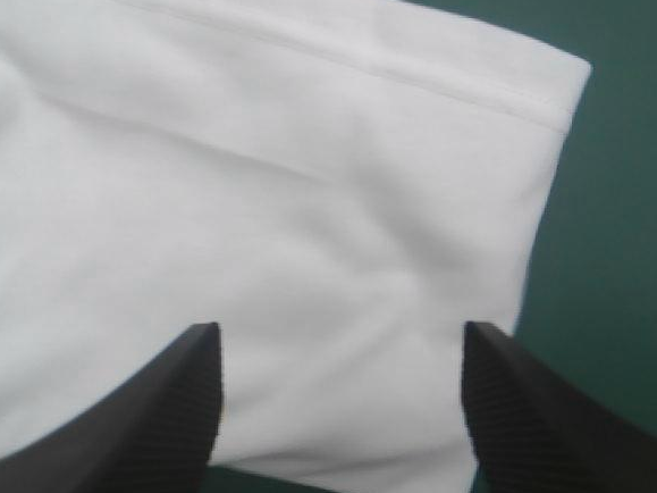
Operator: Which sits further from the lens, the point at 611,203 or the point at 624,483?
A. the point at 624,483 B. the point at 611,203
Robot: B
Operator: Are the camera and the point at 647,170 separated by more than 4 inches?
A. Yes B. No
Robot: A
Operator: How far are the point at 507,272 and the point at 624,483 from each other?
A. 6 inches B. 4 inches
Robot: A
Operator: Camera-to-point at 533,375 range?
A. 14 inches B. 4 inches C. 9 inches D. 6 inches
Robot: B
